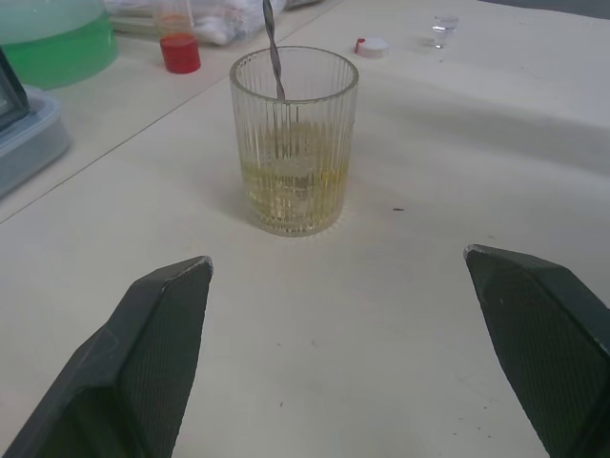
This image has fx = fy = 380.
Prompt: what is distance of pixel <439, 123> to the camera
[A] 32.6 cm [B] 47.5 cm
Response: A

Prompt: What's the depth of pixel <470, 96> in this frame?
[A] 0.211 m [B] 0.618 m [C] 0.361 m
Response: C

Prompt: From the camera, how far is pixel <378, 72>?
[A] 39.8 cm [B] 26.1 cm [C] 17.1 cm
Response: A

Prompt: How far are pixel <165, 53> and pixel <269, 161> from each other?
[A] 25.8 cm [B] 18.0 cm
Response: A

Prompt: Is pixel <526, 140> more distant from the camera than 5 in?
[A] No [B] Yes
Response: B

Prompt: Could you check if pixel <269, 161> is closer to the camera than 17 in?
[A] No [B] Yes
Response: B

